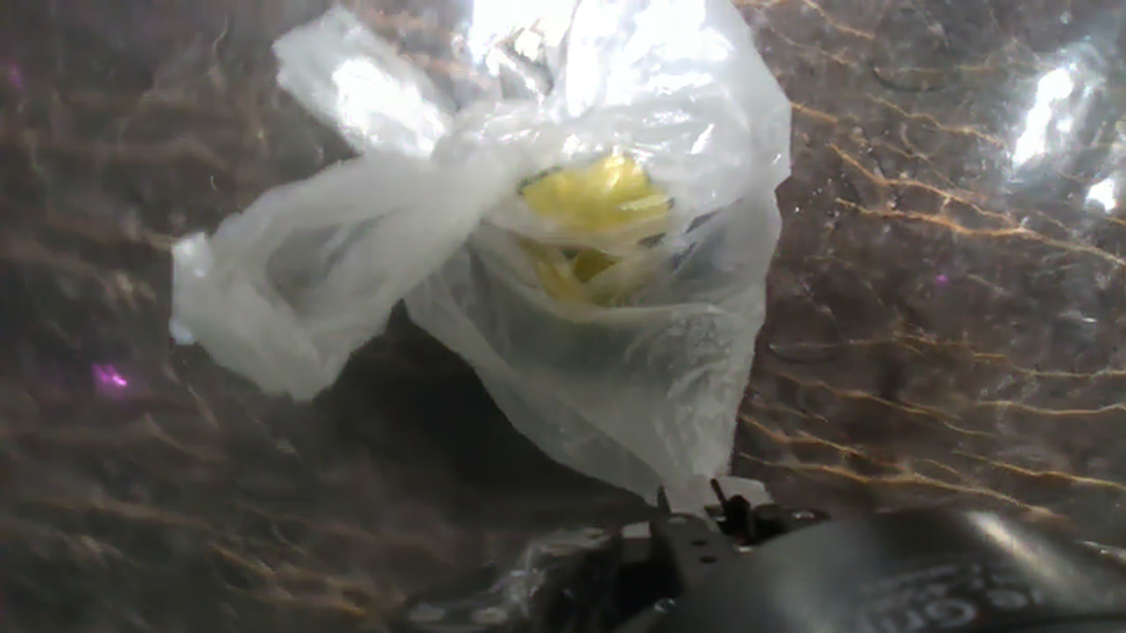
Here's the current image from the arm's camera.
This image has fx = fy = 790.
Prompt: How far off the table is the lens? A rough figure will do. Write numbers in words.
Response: forty centimetres

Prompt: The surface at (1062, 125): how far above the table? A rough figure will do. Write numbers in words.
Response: zero centimetres

